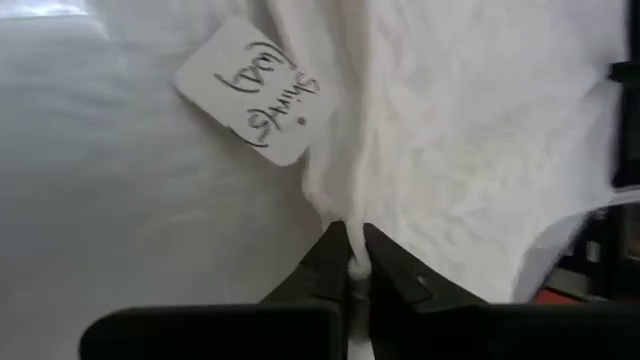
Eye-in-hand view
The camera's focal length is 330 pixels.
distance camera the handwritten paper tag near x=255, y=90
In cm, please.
Roughly 13 centimetres.
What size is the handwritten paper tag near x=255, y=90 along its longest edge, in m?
Roughly 0.06 metres.
